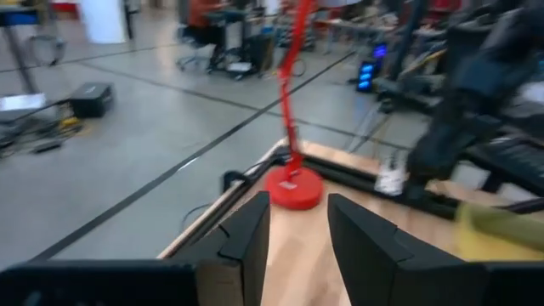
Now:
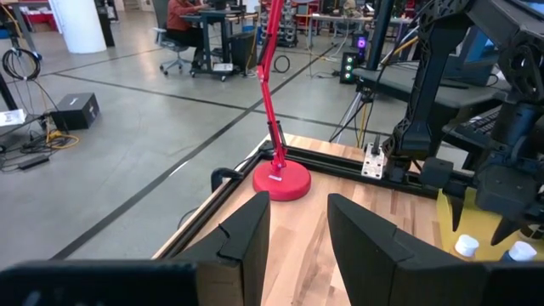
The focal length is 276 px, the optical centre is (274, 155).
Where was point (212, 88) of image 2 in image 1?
[227, 87]
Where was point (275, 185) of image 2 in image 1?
[287, 193]
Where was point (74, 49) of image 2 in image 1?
[95, 39]
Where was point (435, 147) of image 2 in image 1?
[455, 165]
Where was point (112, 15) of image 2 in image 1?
[134, 8]
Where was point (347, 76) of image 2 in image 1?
[363, 84]
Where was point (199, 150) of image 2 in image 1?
[209, 147]
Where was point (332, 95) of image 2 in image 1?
[347, 103]
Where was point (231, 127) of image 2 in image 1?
[243, 127]
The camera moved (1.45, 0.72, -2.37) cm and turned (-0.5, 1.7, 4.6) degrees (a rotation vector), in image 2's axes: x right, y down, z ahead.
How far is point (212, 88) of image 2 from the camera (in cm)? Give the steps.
Match in image 1: (227, 87)
Lens distortion: small
Corrected for the turn = (227, 87) rotated by (0.5, -1.7, -4.6) degrees = (213, 88)
Shift in x = 213 - 212 = 1 px, too small to triangulate
Estimated depth: about 387.1 cm
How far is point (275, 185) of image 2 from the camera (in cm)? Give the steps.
Match in image 1: (287, 193)
Lens distortion: small
Corrected for the turn = (287, 193) rotated by (0.5, -1.7, -4.6) degrees = (282, 190)
Shift in x = 282 - 275 = 7 px, too small to triangulate
Estimated depth: about 65.6 cm
